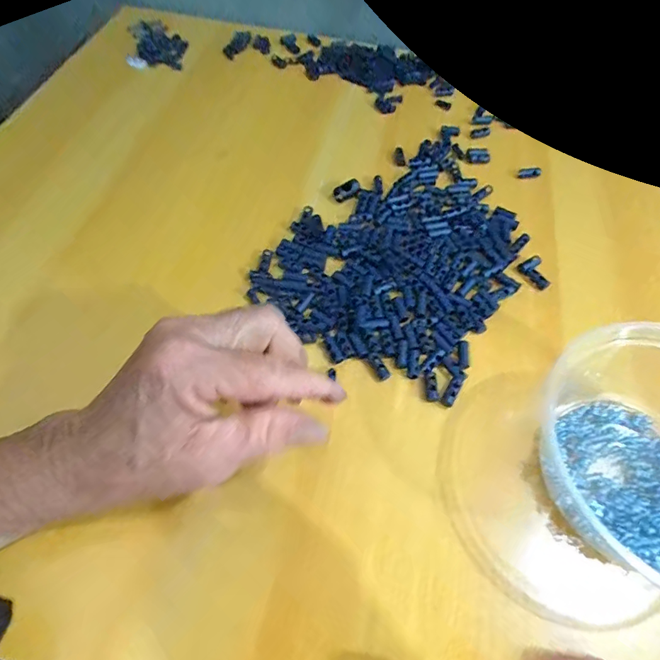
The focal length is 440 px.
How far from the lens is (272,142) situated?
420mm

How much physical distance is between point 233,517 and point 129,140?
316 millimetres

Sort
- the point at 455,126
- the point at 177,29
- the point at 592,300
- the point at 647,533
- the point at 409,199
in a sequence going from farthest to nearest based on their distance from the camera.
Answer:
the point at 177,29 → the point at 455,126 → the point at 409,199 → the point at 592,300 → the point at 647,533

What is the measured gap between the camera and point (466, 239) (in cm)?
34.1

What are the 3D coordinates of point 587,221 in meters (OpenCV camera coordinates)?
(0.212, -0.089, 0.365)

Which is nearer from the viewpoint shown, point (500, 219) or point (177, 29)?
point (500, 219)

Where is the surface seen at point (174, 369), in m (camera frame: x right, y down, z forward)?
(-0.064, 0.016, 0.182)

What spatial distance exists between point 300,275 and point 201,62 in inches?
11.47

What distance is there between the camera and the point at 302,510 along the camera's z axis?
0.236 metres

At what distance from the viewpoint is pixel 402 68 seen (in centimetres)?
46.3

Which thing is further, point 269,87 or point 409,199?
point 269,87

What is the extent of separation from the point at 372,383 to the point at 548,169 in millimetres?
274

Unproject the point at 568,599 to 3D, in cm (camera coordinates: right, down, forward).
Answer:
(12.1, 13.6, 22.3)

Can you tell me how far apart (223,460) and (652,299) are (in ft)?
1.078

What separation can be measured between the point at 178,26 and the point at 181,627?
538 millimetres

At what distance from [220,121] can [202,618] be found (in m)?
0.396

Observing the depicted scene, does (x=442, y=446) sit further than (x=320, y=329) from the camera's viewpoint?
No

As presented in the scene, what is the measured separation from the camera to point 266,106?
429 mm

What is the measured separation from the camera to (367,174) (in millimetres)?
378

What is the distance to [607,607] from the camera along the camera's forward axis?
21.9cm

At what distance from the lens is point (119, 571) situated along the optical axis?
225 mm

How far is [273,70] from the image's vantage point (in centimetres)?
45.4

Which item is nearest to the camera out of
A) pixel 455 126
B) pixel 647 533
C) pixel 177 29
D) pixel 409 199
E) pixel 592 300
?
pixel 647 533
